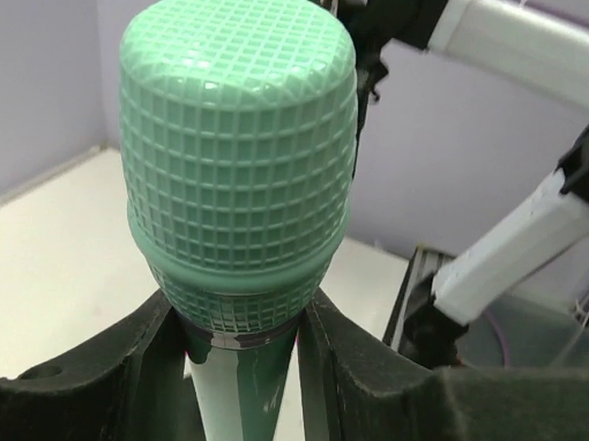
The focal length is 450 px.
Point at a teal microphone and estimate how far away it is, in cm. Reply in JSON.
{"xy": [239, 75], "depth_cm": 6.0}
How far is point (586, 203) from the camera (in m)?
0.41
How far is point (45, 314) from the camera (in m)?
0.64
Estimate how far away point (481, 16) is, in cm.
37.2
